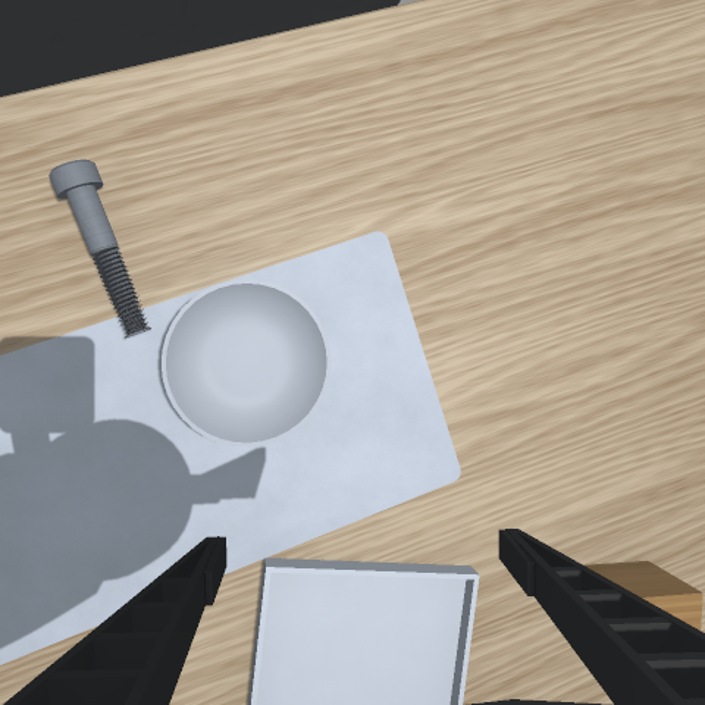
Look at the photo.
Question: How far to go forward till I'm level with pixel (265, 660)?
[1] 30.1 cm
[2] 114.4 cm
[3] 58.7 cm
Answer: 1

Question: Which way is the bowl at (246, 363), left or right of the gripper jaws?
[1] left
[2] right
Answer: 1

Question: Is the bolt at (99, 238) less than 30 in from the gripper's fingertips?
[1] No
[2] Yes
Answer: 2

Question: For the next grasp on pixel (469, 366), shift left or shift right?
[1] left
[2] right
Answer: 2

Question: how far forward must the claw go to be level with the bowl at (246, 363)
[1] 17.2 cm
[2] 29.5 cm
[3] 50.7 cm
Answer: 2

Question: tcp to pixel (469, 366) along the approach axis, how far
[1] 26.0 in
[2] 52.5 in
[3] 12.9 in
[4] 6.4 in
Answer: 3

